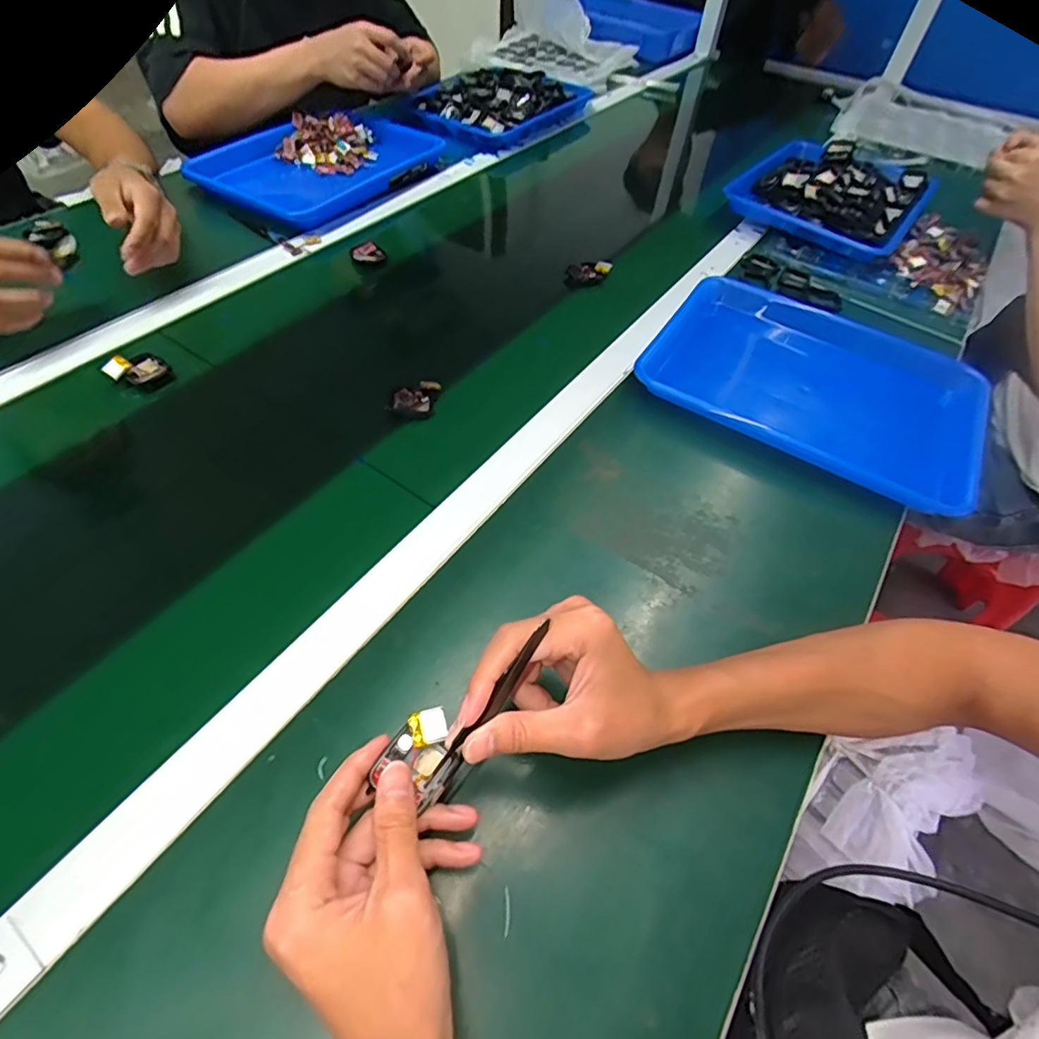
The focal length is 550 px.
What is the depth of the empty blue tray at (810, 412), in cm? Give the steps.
Edges: (648, 344), (979, 493)
True size ≈ 39.5 cm
Size in the image = √((979 − 648)² + (493 − 344)²) = 363 px
Depth = focal length × true size / size in the image = 550 × 39.5 / 363 = 59.8 cm
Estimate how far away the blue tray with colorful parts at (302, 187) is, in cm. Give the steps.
Edges: (183, 174), (446, 144)
True size ≈ 40.4 cm
Size in the image = √((446 − 183)² + (174 − 144)²) = 265 px
Depth = focal length × true size / size in the image = 550 × 40.4 / 265 = 83.8 cm
